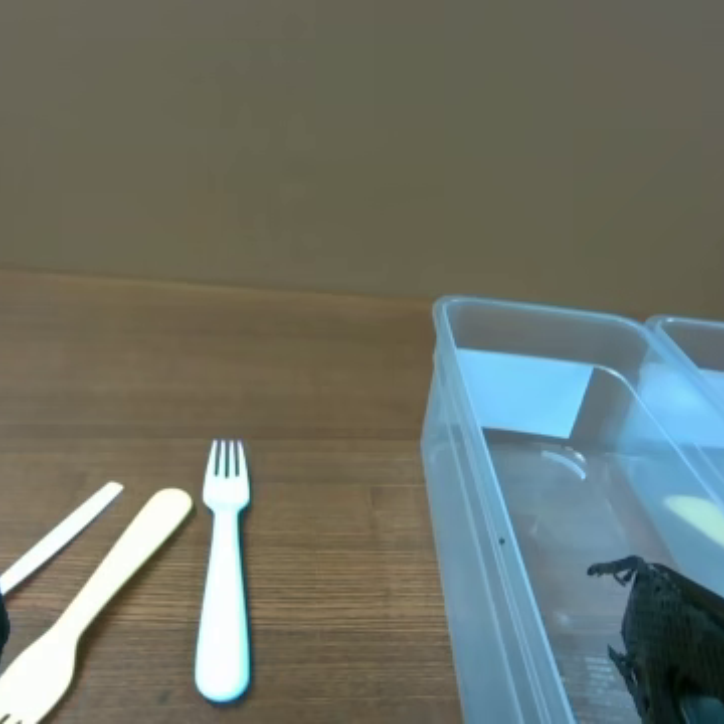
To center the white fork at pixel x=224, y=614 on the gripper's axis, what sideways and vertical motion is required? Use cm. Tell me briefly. Go 4.2 cm left and 15.7 cm down.
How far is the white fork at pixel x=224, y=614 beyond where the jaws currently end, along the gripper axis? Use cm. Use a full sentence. The forward distance from the fingertips along the gripper's axis to the white fork at pixel x=224, y=614 is 14.2 cm.
